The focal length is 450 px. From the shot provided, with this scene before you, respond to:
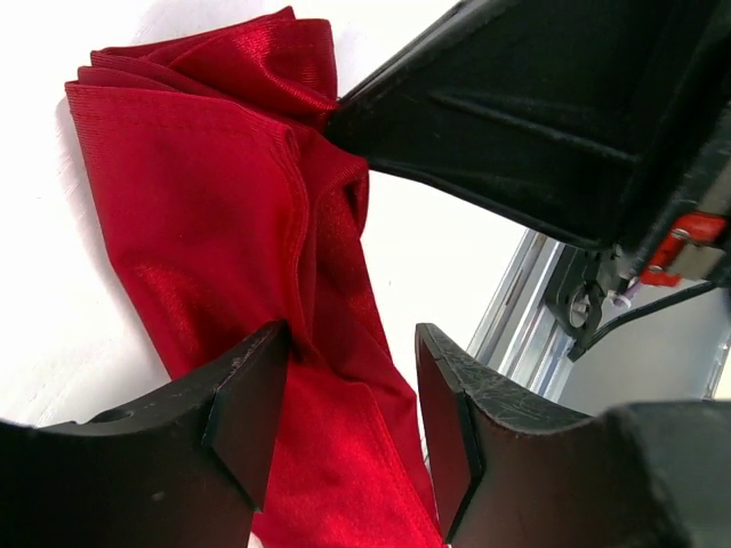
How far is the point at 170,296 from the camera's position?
0.452 ft

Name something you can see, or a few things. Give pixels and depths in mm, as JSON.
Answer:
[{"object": "strip", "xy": [218, 194], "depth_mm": 123}]

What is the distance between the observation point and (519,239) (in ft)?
0.932

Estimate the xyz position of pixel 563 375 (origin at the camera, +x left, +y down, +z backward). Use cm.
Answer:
(-15.2, 7.4, -34.6)

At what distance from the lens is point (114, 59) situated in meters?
0.120

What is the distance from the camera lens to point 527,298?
0.982ft

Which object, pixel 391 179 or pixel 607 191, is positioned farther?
pixel 391 179

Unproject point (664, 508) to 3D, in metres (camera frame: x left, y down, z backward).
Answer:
(-0.021, 0.016, -0.031)

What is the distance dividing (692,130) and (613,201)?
0.020 m

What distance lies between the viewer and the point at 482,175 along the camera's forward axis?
11.5 cm

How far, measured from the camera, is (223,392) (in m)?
0.087

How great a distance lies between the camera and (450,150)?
113 millimetres

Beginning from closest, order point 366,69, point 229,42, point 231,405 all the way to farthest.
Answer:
point 231,405
point 229,42
point 366,69

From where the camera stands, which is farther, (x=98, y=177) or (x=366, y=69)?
(x=366, y=69)

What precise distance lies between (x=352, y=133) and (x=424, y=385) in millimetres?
74

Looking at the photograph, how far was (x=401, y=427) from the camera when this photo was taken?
0.146 metres
